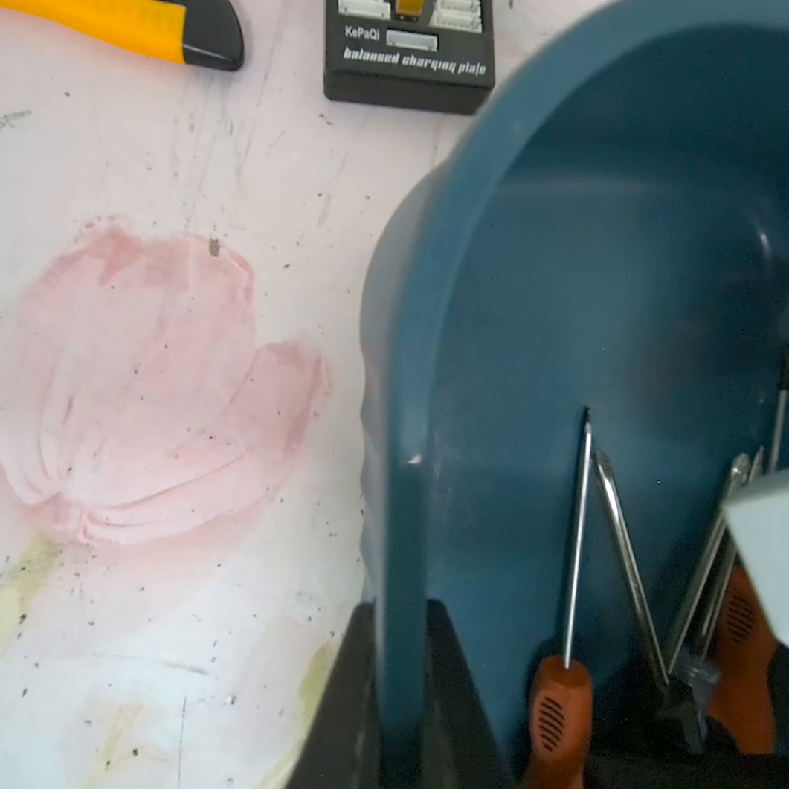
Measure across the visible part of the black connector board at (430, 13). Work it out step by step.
Actual size ≈ 6.8 cm
Opposite edges: (325, 13), (491, 13)
Size in the image = 491 − 325 = 166 px
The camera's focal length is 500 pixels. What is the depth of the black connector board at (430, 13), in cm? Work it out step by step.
Distance = focal length × actual size ÷ size in the image = 500 × 6.8 ÷ 166 = 20.5 cm
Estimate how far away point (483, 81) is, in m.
0.199
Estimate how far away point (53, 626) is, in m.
0.162
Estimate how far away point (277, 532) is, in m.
0.177
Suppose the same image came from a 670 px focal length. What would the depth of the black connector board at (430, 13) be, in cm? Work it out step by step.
Distance = focal length × actual size ÷ size in the image = 670 × 6.8 ÷ 166 = 27.4 cm
